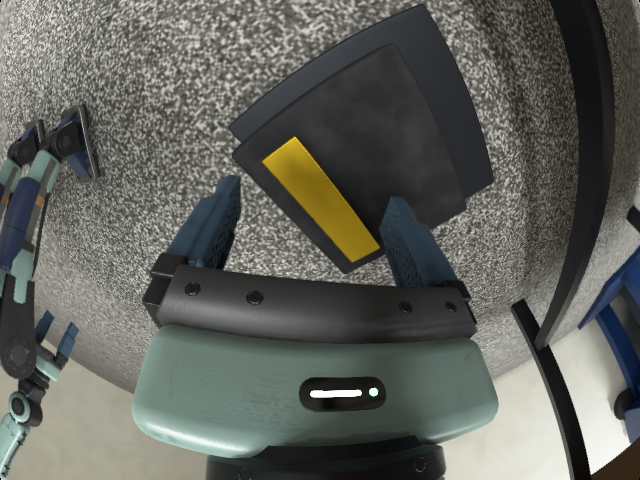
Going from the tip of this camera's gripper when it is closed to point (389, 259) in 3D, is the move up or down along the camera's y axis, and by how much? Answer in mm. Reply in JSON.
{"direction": "down", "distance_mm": 35}

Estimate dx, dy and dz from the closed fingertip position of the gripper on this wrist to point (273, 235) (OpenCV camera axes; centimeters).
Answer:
(-8.5, 1.5, 29.9)

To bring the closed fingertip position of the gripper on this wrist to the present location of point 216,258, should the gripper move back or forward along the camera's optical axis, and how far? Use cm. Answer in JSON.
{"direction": "back", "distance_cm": 4.5}

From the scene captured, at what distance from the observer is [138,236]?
0.437m

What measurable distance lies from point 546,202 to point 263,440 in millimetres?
704

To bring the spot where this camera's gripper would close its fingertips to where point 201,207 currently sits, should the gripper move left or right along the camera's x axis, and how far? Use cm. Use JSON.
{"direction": "left", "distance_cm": 5.3}

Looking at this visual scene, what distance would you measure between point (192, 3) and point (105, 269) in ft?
2.282

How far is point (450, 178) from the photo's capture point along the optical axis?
285 millimetres

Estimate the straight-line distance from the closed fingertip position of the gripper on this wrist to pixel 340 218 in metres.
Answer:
0.162

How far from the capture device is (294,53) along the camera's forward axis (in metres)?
0.255

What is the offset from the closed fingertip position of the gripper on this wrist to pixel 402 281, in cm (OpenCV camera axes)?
(4.7, 4.5, -3.0)

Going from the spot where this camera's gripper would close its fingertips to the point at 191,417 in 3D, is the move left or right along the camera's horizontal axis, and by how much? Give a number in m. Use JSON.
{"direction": "left", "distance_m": 0.022}

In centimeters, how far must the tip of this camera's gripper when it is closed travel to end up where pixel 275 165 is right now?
13.4

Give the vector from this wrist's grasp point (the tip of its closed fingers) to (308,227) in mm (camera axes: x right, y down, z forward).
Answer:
(-13, 6, 179)

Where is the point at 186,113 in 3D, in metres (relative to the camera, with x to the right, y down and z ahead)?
(-0.205, -0.195, 0.295)

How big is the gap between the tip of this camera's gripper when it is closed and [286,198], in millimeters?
157

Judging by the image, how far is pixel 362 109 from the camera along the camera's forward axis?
232mm

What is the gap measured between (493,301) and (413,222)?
79.3 centimetres

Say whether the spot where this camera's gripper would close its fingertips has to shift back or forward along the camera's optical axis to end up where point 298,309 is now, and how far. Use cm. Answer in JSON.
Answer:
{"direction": "back", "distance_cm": 9.1}

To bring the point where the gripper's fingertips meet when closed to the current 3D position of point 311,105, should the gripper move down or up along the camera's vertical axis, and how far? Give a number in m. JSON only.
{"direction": "up", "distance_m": 0.120}
